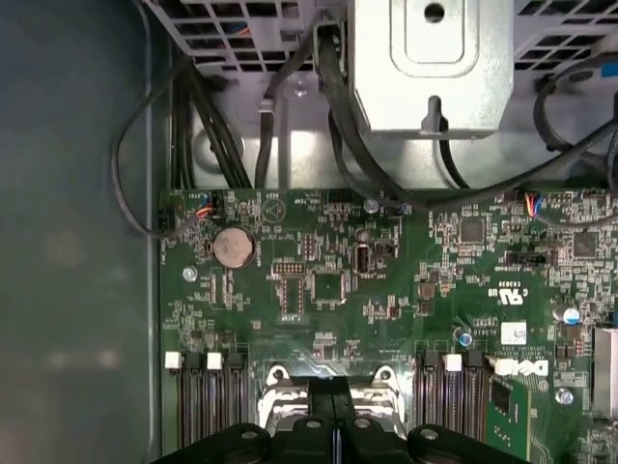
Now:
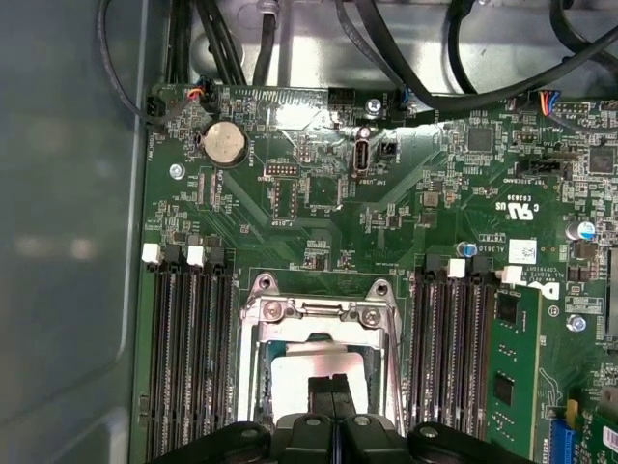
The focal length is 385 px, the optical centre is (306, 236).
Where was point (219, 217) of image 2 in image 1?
[232, 315]
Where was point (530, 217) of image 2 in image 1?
[520, 301]
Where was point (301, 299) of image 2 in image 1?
hidden
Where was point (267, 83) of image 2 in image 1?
[269, 179]
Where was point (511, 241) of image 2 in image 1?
[503, 324]
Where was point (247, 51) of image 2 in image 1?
[247, 146]
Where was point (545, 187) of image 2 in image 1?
[533, 273]
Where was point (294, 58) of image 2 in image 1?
[292, 151]
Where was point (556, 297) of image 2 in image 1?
[546, 373]
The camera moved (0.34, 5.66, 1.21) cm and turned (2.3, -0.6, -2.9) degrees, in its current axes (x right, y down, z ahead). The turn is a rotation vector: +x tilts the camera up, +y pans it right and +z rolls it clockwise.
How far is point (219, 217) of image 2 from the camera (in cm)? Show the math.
Match in image 1: (232, 315)
Lens distortion: small
With the camera's turn undone = (232, 315) rotated by (-2.3, 0.6, 2.9) degrees = (231, 327)
Shift in y = 327 - 217 = 110 px
Pixels from centre = 327 - 236 = 91 px
Depth = (focal length × move down - pixels from centre × move ahead) / shift = (385 × 5.66 - 91 × 1.21) / 110 = (2179.1 - 110.11) / 110 = 2068.99 / 110 = 18.8 cm
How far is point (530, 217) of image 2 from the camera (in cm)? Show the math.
Match in image 1: (520, 301)
Lens distortion: small
With the camera's turn undone = (520, 301) rotated by (-2.3, 0.6, 2.9) degrees = (523, 328)
Shift in y = 328 - 217 = 111 px
Pixels from centre = 328 - 236 = 92 px
Depth = (focal length × move down - pixels from centre × move ahead) / shift = (385 × 5.66 - 92 × 1.21) / 111 = (2179.1 - 111.32) / 111 = 2067.78 / 111 = 18.6 cm
